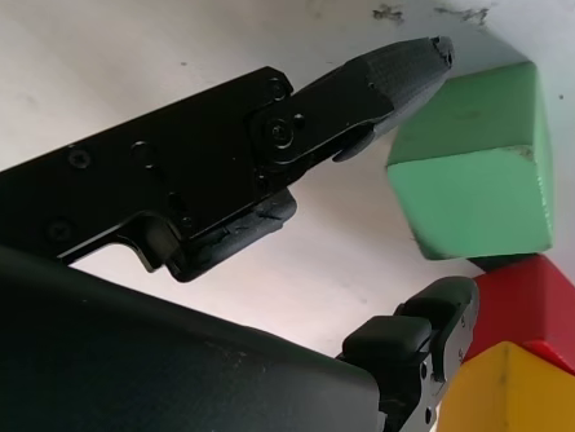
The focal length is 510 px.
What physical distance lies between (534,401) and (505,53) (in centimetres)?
13.4

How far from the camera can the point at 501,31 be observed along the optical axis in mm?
172

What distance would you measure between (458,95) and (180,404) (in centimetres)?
15.3

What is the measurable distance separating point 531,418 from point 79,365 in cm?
18.5

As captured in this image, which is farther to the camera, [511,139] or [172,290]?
[172,290]

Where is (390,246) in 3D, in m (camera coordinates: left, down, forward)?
(-0.054, 0.016, 0.261)

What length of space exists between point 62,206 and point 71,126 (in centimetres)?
22.6

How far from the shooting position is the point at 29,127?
0.30 metres

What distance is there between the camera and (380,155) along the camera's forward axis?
0.735 feet

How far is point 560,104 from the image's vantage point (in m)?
0.18

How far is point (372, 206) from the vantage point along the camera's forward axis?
24.6cm

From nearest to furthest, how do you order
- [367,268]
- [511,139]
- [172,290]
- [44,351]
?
[44,351] → [511,139] → [367,268] → [172,290]

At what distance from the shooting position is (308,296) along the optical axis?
0.32 m

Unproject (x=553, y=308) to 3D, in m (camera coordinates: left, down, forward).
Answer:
(-0.118, 0.041, 0.213)

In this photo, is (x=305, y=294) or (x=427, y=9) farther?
(x=305, y=294)

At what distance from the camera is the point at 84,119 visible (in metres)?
0.28

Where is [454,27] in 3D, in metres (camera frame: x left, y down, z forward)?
(-0.059, -0.066, 0.178)

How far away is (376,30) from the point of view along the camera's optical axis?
189 mm

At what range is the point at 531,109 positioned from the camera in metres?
0.15

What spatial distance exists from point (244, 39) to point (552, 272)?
6.77 inches

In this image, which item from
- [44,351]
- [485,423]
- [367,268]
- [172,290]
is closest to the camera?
[44,351]

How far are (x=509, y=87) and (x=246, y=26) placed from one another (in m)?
0.10
